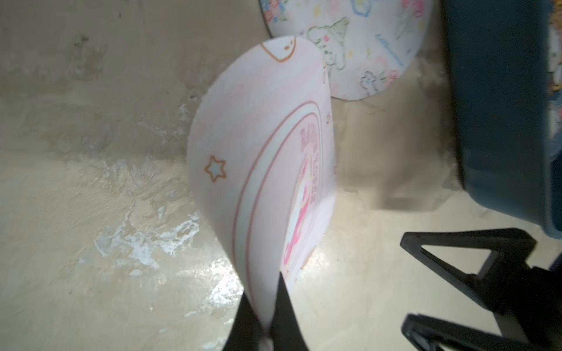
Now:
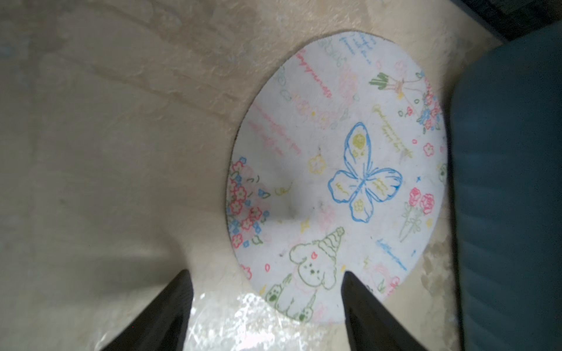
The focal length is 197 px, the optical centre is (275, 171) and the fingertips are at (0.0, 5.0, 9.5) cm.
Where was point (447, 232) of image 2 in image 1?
[439, 41]
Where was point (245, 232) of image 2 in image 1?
[273, 9]
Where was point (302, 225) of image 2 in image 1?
[315, 10]
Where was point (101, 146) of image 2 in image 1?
out of view
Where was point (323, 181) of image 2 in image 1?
out of view
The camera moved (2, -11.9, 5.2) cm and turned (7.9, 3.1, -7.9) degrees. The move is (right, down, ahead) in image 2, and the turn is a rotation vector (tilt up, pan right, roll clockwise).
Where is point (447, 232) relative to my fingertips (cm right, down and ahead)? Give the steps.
Same point in image 1: (439, 41)
Lens distortion: small, but non-square pixels can throw off triangulation
Depth by eye ≈ 16.5 cm
Right of the camera ≈ 14.5 cm
Down from the camera ≈ 4.8 cm
Offset = (right, down, depth) - fingertips = (14.5, 4.8, 16.5) - (0.0, 5.0, 9.5) = (14.5, -0.2, 7.0) cm
Between the fingers? no
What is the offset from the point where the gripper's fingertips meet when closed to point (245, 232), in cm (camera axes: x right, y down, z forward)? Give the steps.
Same point in image 1: (273, 9)
Lens distortion: small, but non-square pixels can throw off triangulation
Depth by eye ≈ 10.4 cm
Right of the camera ≈ -1.6 cm
Down from the camera ≈ 3.0 cm
Offset = (right, down, depth) - fingertips = (-1.6, 3.0, 10.4) - (0.0, 5.0, 9.5) = (-1.6, -2.0, 0.9) cm
Between the fingers? no
